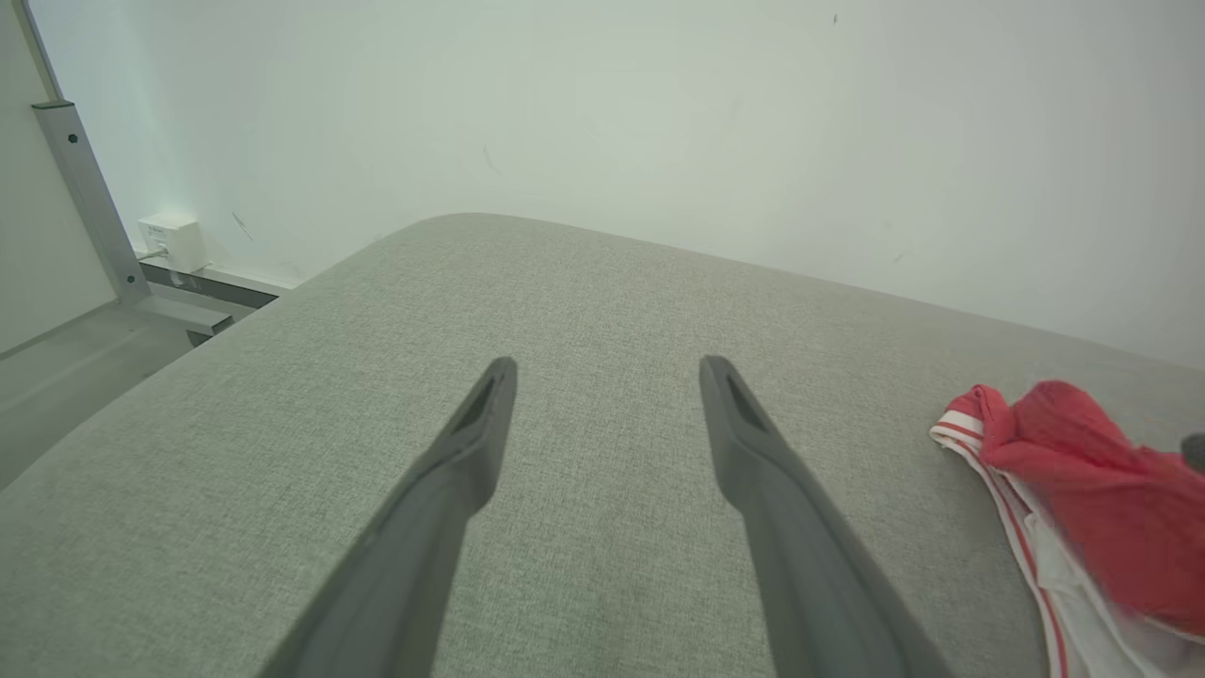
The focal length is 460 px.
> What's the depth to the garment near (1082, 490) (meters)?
0.200 meters
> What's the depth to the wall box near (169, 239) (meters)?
0.782 meters
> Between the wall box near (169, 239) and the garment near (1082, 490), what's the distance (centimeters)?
117.0 centimeters
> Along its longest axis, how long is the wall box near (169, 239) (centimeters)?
11.0 centimeters
